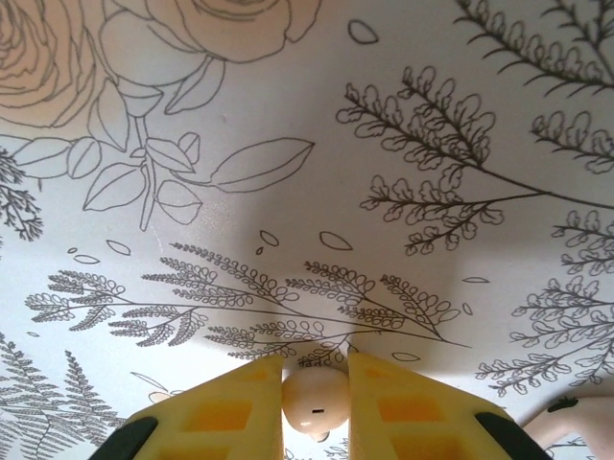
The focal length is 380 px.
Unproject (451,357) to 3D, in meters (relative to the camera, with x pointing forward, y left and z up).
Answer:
(0.088, -0.033, -0.030)

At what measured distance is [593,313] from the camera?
2.97 inches

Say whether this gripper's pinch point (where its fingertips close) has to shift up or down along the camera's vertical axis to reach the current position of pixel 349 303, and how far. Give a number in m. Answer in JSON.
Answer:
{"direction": "up", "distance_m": 0.019}

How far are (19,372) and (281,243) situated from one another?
10.4cm

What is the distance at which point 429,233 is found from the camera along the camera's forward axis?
2.77 inches

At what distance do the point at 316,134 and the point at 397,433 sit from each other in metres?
0.050

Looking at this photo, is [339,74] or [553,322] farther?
[553,322]

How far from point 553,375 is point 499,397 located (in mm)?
14

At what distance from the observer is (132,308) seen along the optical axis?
9.3 cm

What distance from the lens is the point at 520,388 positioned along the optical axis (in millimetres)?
90

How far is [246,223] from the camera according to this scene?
7.4 centimetres

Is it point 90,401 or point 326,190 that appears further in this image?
point 90,401

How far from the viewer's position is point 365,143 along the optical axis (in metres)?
0.062

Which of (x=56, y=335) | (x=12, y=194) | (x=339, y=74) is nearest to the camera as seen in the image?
(x=339, y=74)

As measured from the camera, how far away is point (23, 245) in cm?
8.6

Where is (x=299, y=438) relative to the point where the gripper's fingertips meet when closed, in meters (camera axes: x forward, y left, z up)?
(0.023, 0.004, -0.030)

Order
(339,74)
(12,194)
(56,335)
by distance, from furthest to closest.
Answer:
(56,335) → (12,194) → (339,74)

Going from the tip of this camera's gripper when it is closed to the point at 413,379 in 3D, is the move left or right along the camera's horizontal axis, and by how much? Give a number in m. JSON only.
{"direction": "right", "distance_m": 0.020}

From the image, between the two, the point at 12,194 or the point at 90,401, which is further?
the point at 90,401

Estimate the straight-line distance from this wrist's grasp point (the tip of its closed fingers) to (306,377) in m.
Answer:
0.002

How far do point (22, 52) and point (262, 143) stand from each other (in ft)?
0.138

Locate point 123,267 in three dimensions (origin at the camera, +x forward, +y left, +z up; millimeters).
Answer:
(85, 43, -9)

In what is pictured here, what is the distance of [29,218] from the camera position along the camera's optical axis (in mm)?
81

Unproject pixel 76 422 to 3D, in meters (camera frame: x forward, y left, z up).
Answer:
(0.130, 0.082, -0.068)

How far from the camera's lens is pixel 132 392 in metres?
0.114

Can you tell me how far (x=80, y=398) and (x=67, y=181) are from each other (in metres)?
0.083

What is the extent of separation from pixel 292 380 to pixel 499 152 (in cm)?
6.9
